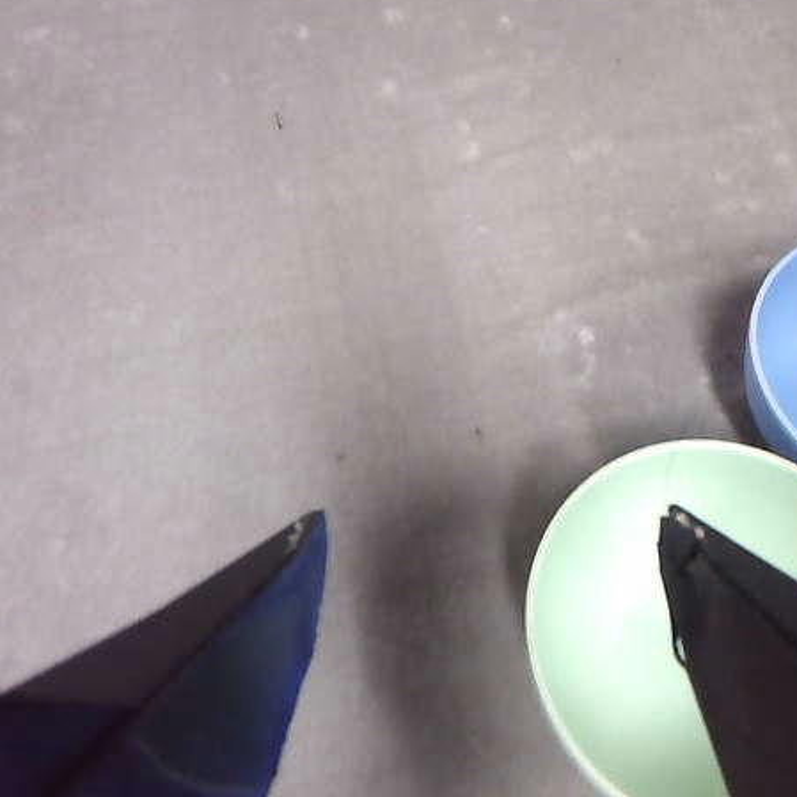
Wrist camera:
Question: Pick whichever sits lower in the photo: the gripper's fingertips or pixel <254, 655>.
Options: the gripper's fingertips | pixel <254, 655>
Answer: pixel <254, 655>

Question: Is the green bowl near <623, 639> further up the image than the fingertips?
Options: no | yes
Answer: no

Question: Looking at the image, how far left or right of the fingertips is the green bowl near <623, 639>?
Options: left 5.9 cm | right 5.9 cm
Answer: right 5.9 cm

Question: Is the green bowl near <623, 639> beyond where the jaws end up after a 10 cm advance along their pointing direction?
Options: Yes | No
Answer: Yes

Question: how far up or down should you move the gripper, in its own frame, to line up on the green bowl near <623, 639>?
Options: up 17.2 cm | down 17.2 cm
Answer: down 17.2 cm

